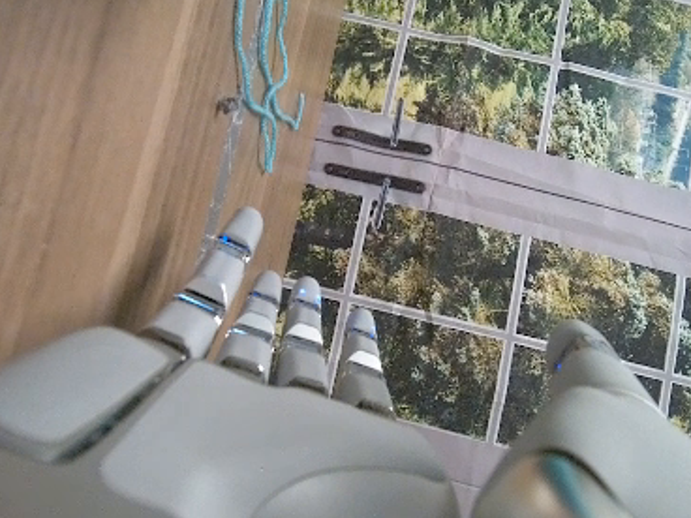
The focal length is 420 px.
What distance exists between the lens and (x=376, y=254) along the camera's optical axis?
1.667 feet

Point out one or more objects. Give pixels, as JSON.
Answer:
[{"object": "thin loose strand", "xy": [261, 49]}]

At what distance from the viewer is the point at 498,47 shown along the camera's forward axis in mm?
552

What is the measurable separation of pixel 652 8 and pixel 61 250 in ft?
2.35

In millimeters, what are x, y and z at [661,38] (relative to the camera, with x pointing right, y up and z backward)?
(415, 265, -548)

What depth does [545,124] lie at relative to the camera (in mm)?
530

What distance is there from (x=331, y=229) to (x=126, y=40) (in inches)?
14.82

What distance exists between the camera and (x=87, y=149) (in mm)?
136

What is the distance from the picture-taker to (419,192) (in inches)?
20.36

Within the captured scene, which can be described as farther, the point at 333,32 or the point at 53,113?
the point at 333,32

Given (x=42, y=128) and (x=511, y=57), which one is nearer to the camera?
(x=42, y=128)

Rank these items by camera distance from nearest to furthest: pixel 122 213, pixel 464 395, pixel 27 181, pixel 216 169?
pixel 27 181 → pixel 122 213 → pixel 216 169 → pixel 464 395

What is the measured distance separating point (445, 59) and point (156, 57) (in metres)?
0.47

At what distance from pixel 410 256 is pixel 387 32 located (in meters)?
0.28

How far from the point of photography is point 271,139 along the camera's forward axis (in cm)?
33.1

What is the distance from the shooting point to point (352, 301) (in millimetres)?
501

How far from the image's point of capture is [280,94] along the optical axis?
13.37 inches

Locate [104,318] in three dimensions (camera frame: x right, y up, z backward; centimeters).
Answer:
(-9.1, -2.1, -16.0)
